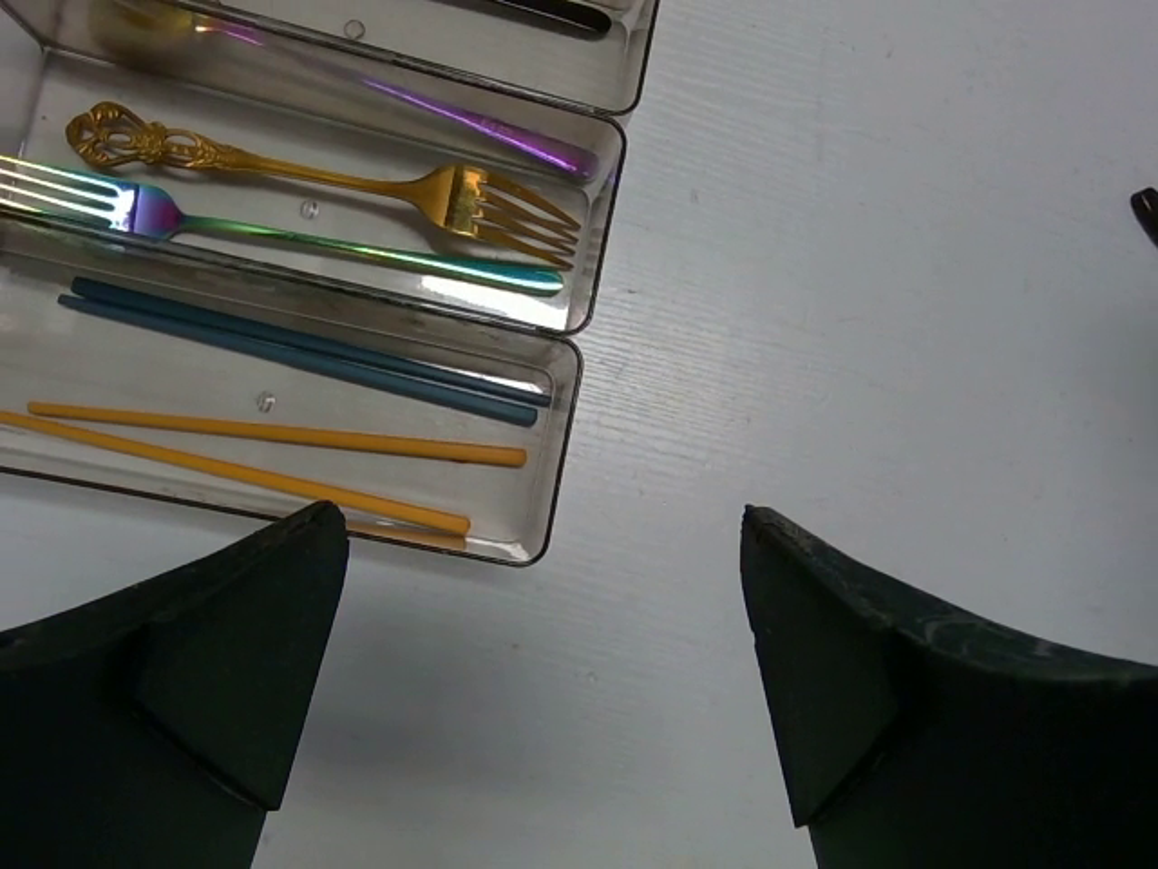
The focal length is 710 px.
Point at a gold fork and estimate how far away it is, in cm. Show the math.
Position in the image: (467, 200)
Edge pixels: (71, 121), (577, 230)
Span in the image = sqrt((577 - 71)^2 + (230 - 121)^2) = 518 px
Physical span ≈ 20.1 cm
Depth = focal length * physical span / span in the image = 710 * 20.1 / 518 = 27.6 cm
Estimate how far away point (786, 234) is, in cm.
31.5
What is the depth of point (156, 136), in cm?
27.3
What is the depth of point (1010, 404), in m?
0.328
